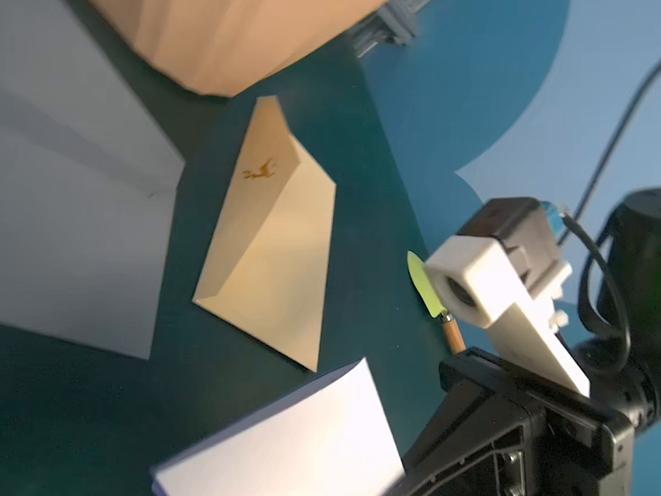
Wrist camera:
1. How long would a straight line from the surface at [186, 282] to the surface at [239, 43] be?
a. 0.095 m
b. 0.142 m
b
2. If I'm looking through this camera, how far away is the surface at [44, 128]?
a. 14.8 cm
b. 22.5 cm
b
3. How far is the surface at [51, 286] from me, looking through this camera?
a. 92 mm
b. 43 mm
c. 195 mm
c
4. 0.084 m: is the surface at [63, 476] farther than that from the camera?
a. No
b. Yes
b
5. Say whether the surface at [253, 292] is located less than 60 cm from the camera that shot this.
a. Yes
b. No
a
